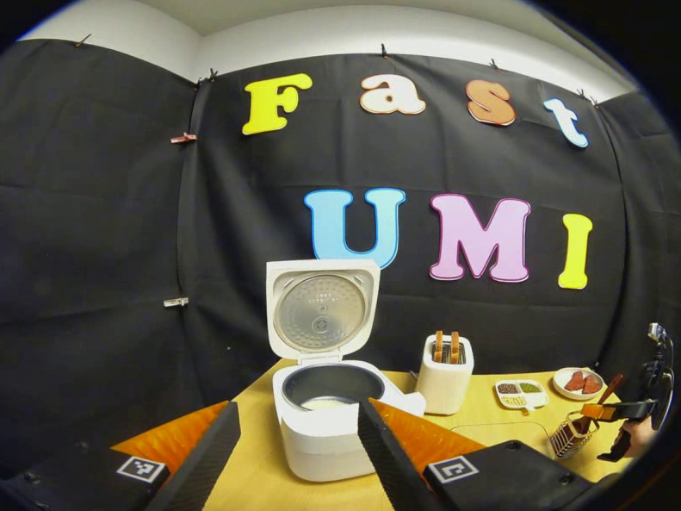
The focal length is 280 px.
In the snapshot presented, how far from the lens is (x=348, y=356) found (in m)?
0.866

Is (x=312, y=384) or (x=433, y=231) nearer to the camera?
(x=312, y=384)

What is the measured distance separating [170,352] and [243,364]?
29.6 centimetres

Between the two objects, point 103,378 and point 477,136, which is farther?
point 477,136

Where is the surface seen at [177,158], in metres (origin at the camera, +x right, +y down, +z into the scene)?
(-0.634, -0.471, 0.915)

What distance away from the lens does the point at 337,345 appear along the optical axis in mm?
598

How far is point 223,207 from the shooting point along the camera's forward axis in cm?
94.4

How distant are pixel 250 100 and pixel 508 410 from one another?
1.461 meters

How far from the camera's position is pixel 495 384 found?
641 millimetres

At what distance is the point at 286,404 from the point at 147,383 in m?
0.684

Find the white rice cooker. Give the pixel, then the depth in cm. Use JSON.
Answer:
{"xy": [326, 420], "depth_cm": 32.5}

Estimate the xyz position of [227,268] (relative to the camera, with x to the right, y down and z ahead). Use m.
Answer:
(-0.415, 0.050, 0.956)

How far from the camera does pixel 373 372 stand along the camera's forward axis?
1.740 ft

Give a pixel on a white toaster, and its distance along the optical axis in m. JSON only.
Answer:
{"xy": [446, 371], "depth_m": 0.536}

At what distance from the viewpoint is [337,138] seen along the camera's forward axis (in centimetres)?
89.2

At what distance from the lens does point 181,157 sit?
36.72 inches

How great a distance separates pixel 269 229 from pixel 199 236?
29.3 cm

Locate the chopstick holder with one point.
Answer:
[570,437]

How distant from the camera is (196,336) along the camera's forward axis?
3.044 ft

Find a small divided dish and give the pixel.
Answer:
(521, 392)

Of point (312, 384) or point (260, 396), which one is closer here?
point (312, 384)
